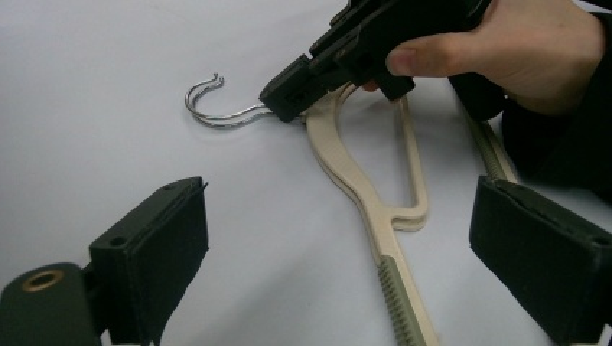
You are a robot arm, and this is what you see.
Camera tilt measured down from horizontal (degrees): 51 degrees
